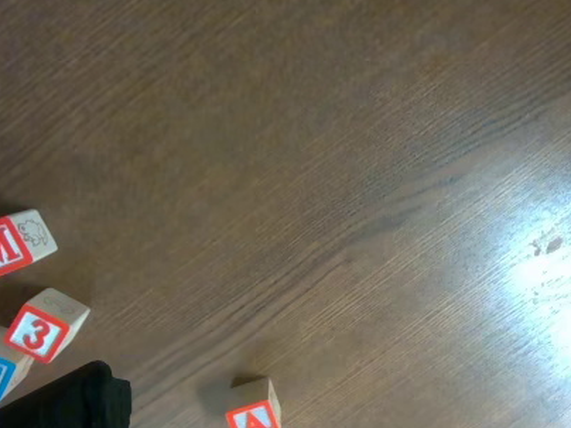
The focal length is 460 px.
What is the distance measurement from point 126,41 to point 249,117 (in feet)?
0.28

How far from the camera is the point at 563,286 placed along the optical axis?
327mm

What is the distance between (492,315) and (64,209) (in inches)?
12.18

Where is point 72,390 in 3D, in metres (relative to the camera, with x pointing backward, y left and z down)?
(-0.081, 0.035, 0.030)

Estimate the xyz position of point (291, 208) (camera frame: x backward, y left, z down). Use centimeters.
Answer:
(-31.5, -0.5, -0.4)

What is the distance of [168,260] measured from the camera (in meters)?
0.32

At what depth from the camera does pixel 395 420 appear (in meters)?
0.34

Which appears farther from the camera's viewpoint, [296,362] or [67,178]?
[296,362]

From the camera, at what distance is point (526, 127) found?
1.007 ft

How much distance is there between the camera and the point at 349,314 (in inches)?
12.94

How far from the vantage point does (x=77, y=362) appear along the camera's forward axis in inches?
13.08

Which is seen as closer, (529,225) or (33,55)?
(33,55)

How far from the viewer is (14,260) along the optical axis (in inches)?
11.35

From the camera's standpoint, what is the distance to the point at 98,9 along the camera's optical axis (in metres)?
0.29

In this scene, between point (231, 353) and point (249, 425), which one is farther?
point (231, 353)

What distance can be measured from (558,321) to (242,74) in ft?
0.98

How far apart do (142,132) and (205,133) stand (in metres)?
0.04

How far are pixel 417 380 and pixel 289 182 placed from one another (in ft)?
0.59

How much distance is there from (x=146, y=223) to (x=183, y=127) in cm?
6.8

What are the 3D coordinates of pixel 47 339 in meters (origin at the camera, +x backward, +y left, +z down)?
(-0.297, 0.144, 0.077)

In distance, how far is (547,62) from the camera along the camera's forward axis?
30.0cm
